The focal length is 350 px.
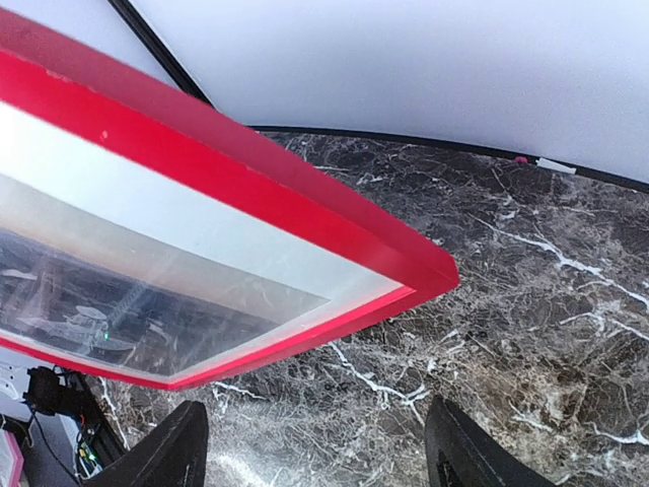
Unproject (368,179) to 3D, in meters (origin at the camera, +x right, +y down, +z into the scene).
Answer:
(0.087, -0.106, 0.557)

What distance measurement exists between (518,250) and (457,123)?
0.761 feet

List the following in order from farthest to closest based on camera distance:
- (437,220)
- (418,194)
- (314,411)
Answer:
(418,194) → (437,220) → (314,411)

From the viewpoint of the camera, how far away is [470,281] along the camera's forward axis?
15.58 inches

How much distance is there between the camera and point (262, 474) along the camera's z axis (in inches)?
14.56

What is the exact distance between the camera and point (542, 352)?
1.027ft

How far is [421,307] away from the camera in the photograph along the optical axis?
40.8 centimetres

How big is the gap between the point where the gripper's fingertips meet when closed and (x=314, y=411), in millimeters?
336

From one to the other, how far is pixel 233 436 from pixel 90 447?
363 mm

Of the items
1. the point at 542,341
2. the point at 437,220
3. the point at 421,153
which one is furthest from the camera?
the point at 421,153

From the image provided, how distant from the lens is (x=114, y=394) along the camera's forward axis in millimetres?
547

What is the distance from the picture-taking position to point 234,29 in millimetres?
563

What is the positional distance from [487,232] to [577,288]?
0.14m

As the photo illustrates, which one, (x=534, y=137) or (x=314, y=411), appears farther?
(x=534, y=137)

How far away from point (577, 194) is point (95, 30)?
978mm

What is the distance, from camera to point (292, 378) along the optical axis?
0.43 meters

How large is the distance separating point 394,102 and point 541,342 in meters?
0.42

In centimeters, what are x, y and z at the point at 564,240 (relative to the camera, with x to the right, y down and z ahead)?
(31.4, -0.4, 36.1)

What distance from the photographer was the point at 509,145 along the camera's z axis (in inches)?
18.63

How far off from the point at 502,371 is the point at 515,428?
6.6cm

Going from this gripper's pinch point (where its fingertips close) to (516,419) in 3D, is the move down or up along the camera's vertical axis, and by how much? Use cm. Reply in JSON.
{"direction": "down", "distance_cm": 13.2}

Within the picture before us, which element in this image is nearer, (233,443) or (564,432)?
(564,432)

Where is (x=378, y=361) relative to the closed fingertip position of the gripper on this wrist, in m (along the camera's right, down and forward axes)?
(0.075, 0.088, 0.301)

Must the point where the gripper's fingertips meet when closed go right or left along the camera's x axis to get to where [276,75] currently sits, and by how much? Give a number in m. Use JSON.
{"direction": "left", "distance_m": 0.077}

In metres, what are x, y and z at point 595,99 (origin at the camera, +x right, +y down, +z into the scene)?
(0.356, -0.183, 0.314)

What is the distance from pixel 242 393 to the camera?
17.60 inches

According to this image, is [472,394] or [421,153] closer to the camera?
[472,394]
